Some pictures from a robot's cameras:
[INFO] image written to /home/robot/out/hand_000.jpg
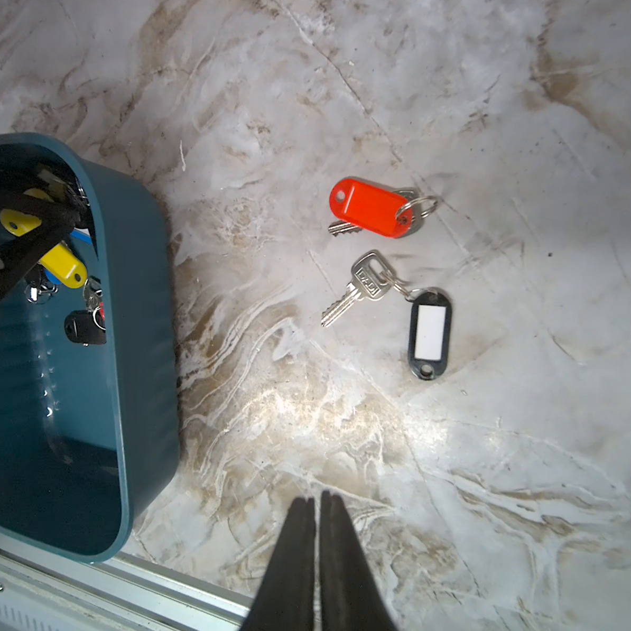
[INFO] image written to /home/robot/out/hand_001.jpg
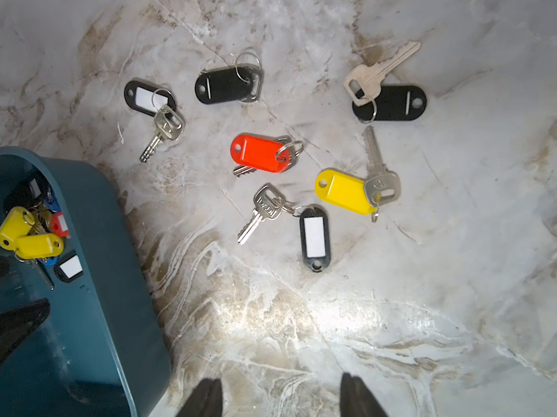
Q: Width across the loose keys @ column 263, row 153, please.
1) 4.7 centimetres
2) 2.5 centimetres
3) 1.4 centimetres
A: 2)
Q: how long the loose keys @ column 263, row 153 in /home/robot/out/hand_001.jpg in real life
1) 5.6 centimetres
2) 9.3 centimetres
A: 1)
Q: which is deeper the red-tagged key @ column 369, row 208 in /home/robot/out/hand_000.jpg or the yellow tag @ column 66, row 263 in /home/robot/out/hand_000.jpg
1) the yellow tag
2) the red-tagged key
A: 1)
